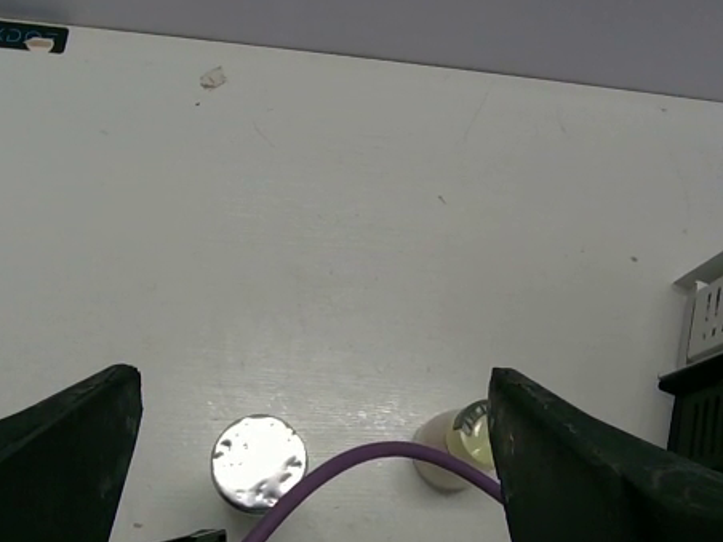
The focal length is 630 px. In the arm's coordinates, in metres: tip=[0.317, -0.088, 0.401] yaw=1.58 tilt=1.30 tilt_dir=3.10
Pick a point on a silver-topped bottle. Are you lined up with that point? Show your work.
Silver-topped bottle: pixel (258, 461)
Going straight down, the gripper lands at: (259, 500)
Gap right in the image ≈ -0.002 m
Gap up in the image ≈ 0.022 m
Image right, in the arm's axes = (cos(yaw), sin(yaw)) = (cos(1.58), sin(1.58)) = (-0.009, 1.000)
Image up, in the arm's axes = (-sin(yaw), cos(yaw)) = (-1.000, -0.009)
Move = gap right × image right + gap up × image up = -0.002 × (-0.009, 1.000) + 0.022 × (-1.000, -0.009) = (-0.022, -0.002) m
Goal = tip + move = (0.317, -0.088) + (-0.022, -0.002) = (0.295, -0.090) m
Distance to move = √((-0.022)² + (-0.002)²) = 0.022 m
Lined up (within 0.02 m)? 0.022 ≥ 0.02, so no
